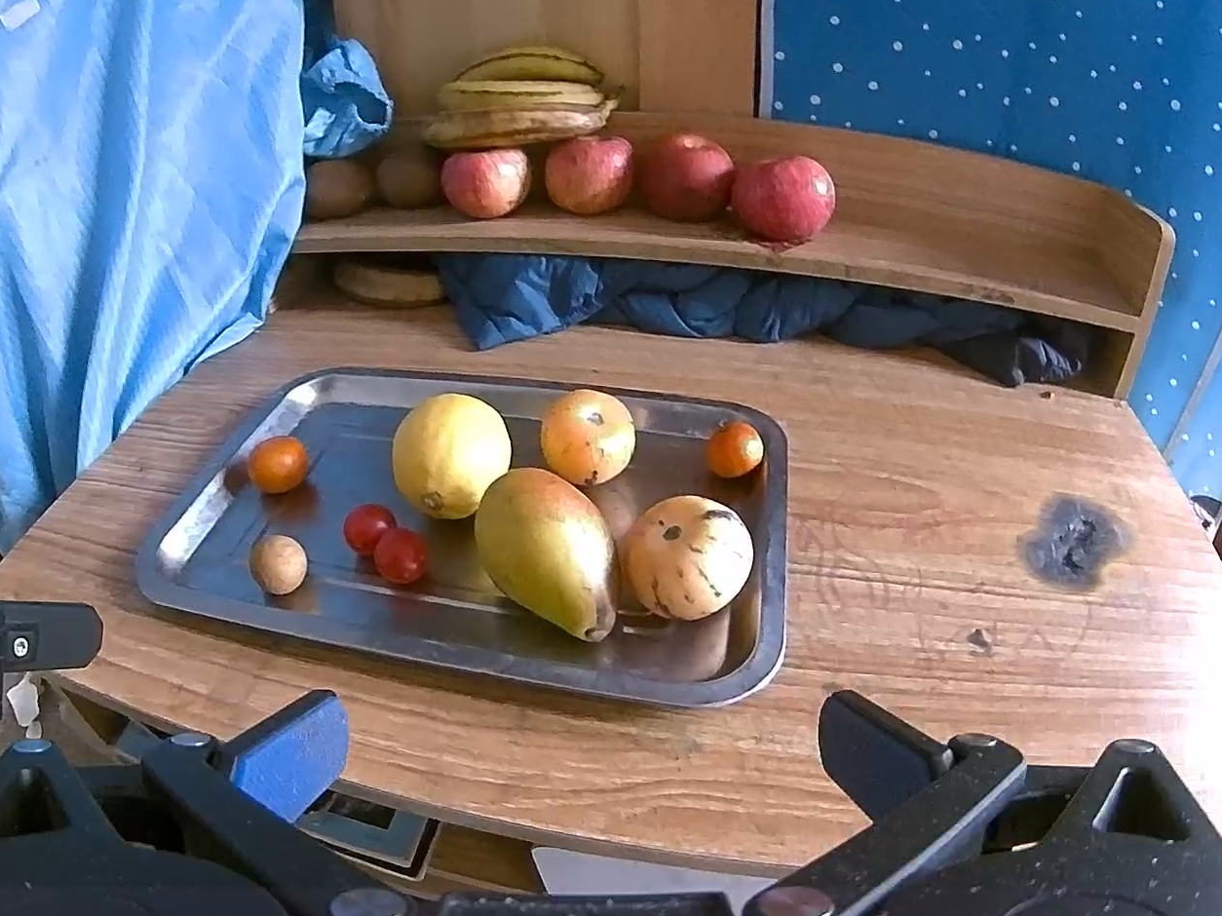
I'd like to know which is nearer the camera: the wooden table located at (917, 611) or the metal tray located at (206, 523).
The wooden table.
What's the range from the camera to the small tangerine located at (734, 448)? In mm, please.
351 mm.
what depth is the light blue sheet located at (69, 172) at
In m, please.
0.335 m.
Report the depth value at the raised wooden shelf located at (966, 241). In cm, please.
45.1 cm.
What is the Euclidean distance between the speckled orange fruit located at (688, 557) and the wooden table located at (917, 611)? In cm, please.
11.3 cm.
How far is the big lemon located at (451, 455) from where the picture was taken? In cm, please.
31.9 cm.
